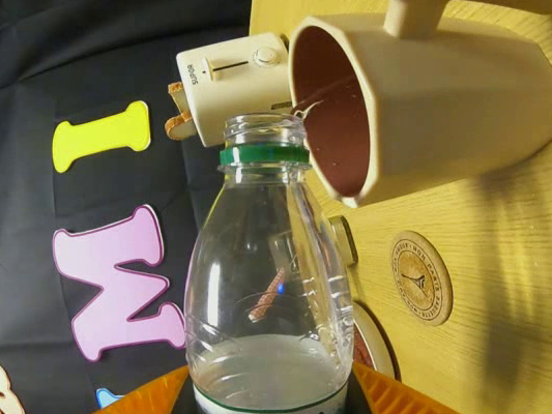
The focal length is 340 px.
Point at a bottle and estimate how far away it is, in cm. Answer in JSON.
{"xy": [269, 326], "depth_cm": 9.8}
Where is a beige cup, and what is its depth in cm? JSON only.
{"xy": [426, 90], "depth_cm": 7.7}
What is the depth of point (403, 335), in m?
0.352
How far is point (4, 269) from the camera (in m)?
0.687
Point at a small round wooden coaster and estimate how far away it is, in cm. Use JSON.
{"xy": [420, 274], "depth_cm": 28.2}
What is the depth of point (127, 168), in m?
0.728
